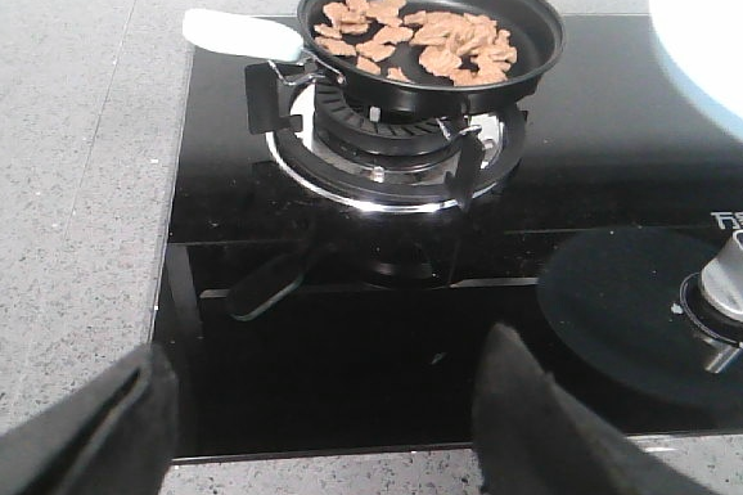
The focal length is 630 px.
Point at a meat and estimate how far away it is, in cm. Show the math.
Location: (378, 52)
Opposite edges: (356, 46), (390, 55)
Size in the image = √((390 − 356)² + (55 − 46)²) = 35 px
True size ≈ 2.2 cm
Depth = focal length × true size ÷ size in the image = 630 × 2.2 ÷ 35 = 39.6 cm
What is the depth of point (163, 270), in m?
0.358
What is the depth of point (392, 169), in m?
0.403
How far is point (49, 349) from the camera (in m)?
0.322
